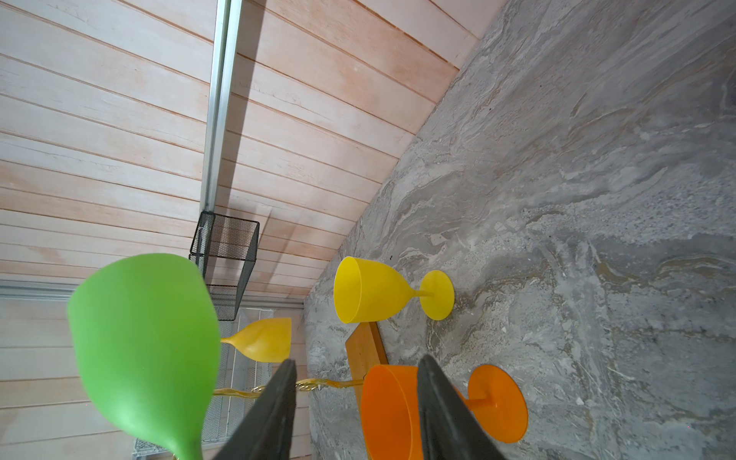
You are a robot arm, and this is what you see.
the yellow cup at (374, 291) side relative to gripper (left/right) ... right
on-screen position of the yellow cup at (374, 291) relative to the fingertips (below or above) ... above
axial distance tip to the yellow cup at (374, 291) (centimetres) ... 20.0
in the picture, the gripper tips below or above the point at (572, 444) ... above
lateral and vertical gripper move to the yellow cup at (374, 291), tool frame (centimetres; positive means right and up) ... 2.5, -12.9
